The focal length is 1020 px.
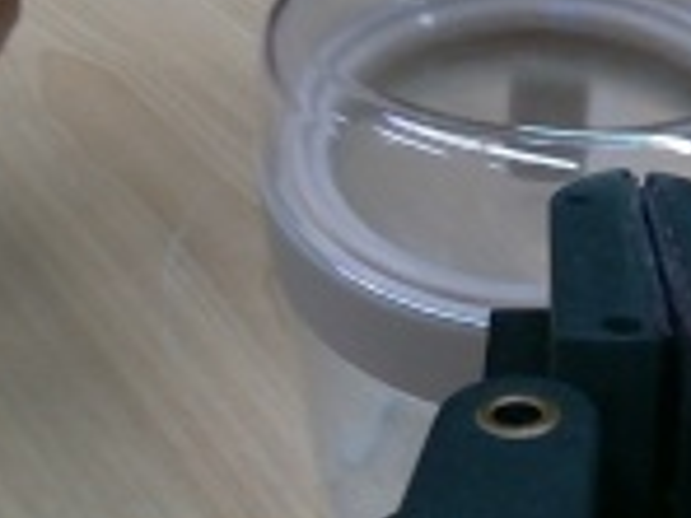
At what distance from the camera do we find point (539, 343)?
84mm

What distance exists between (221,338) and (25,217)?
0.071 m

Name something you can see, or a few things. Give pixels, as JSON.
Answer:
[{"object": "jar", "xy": [548, 133]}]

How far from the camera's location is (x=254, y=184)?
0.923 ft

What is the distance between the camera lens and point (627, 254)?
0.086 metres

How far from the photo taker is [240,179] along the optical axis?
0.929 ft

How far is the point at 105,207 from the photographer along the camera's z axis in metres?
0.280

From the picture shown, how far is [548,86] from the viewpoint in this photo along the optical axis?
0.137m

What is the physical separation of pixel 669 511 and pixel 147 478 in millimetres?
153

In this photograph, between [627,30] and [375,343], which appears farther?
[627,30]

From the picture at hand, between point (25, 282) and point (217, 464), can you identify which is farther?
point (25, 282)

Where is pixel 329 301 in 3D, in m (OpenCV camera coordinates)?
(-0.001, 0.005, 0.125)

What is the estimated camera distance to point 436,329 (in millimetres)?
101

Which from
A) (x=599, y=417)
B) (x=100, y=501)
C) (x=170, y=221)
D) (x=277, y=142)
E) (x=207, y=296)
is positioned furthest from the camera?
(x=170, y=221)

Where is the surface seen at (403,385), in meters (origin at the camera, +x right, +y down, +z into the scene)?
(0.007, 0.014, 0.112)

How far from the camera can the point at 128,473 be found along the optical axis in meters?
0.218

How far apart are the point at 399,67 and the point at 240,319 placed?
0.126m
